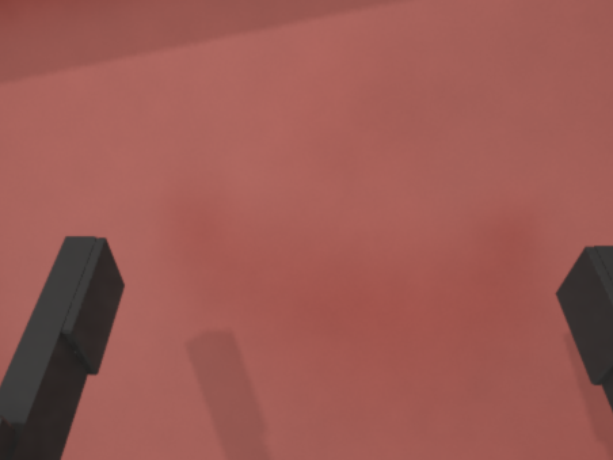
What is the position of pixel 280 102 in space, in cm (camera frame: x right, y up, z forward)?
(-0.8, 3.7, 14.8)

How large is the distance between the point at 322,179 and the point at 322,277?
0.030 m

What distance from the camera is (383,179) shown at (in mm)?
151

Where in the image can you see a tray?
[304, 175]

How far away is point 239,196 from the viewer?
155 mm

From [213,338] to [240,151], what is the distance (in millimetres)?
60

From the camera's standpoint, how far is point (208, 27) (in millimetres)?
145

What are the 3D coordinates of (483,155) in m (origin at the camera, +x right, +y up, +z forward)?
(0.051, 0.021, 0.147)

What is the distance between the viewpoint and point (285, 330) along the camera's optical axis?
163 mm

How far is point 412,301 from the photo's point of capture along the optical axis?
0.519 ft

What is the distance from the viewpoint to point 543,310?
156mm

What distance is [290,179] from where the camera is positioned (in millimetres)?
153

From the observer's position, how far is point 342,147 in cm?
15.0
